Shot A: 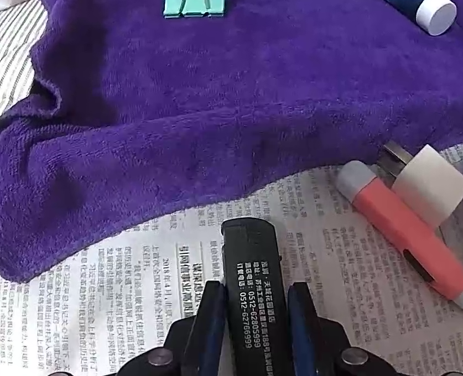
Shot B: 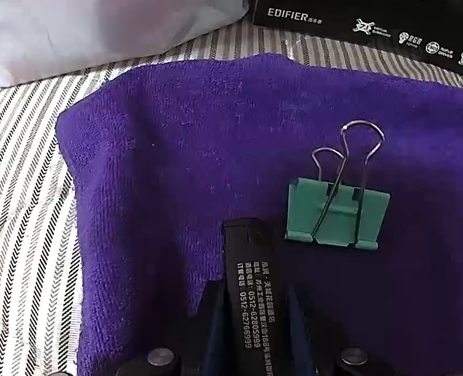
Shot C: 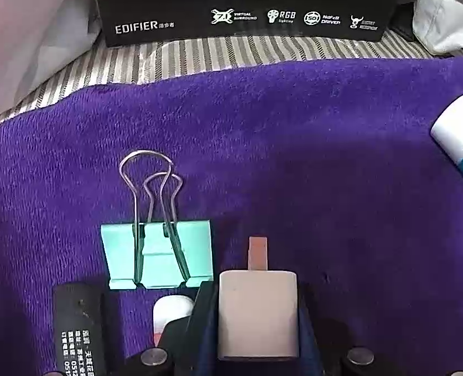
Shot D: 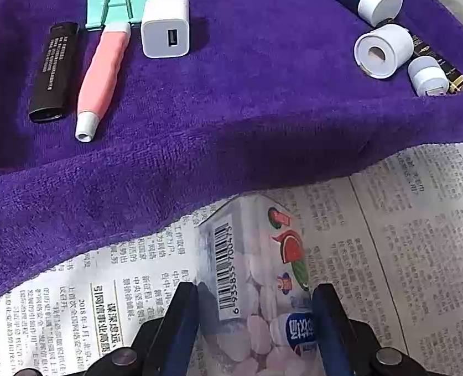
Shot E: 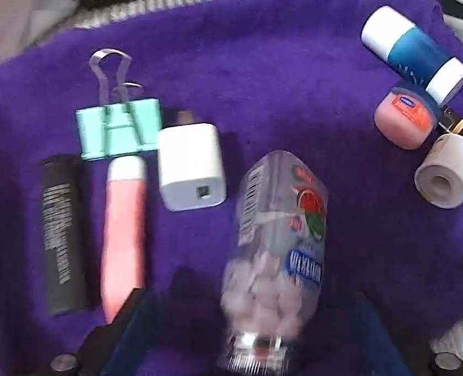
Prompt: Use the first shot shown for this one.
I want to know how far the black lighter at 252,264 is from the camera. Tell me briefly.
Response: The depth is 12.1 cm.

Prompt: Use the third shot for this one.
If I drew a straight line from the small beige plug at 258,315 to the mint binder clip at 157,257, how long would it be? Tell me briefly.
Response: 4.3 cm

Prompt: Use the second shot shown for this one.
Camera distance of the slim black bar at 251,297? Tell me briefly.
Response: About 11.2 cm from the camera.

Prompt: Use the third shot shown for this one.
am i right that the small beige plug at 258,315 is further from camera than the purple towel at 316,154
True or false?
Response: False.

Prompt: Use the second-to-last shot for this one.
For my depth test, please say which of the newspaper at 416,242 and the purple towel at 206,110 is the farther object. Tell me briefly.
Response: The purple towel, by depth.

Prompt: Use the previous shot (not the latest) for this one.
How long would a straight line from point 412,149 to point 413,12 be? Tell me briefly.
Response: The distance is about 14.8 cm.

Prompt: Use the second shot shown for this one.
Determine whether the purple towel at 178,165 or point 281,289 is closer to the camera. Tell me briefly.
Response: Point 281,289 is nearer the lens.

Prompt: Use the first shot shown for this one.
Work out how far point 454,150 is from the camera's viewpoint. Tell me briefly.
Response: The camera is 16.5 cm from point 454,150.

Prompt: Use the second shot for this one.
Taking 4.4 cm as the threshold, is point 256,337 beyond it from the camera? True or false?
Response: True.

